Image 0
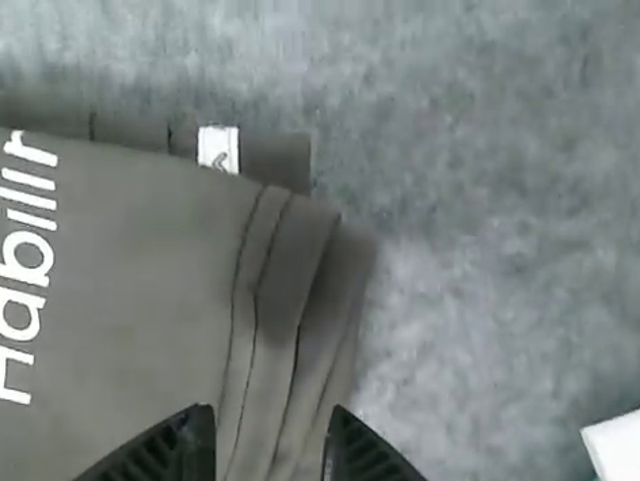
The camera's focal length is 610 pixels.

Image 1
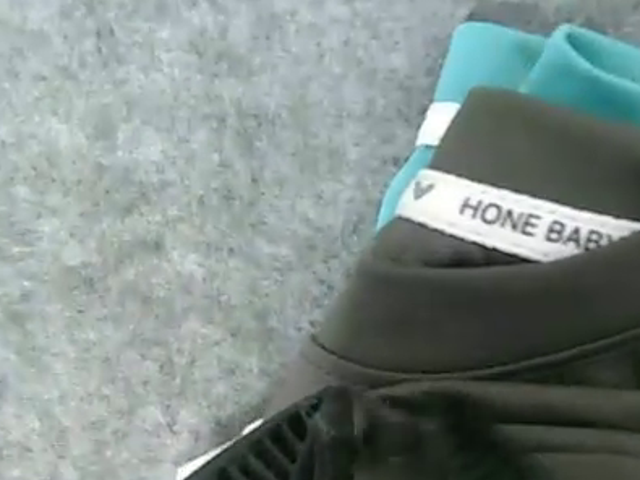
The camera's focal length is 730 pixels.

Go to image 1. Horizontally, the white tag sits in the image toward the right.
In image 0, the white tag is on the left.
